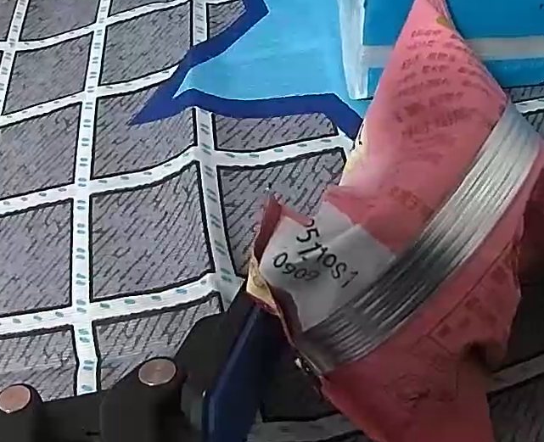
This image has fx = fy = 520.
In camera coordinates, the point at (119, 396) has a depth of eight centimetres.
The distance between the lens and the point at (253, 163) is fifteen centimetres.
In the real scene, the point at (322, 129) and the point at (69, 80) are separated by ten centimetres, point to point.
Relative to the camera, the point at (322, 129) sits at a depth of fifteen centimetres.
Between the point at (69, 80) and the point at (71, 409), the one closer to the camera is the point at (71, 409).
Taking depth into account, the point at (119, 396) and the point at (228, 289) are five centimetres apart.
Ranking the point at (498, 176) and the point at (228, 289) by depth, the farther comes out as the point at (228, 289).
